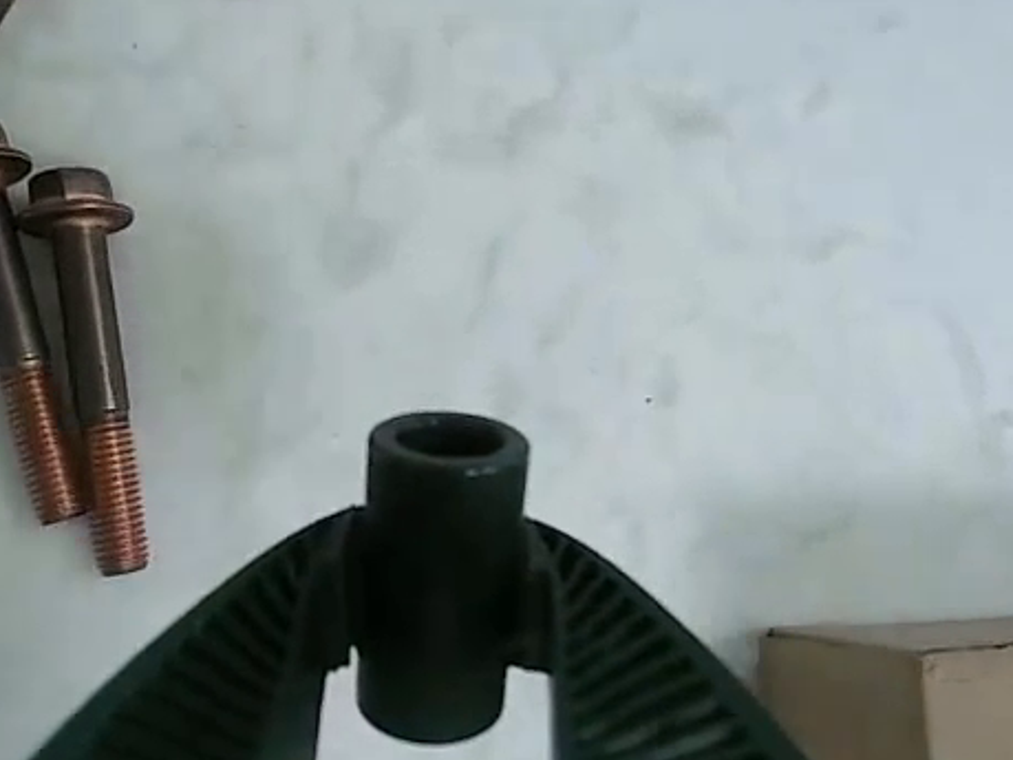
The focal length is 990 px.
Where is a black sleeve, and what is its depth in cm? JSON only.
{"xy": [444, 487], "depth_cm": 11.6}
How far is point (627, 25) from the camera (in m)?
0.23
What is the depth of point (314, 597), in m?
0.11
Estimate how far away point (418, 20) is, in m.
0.22
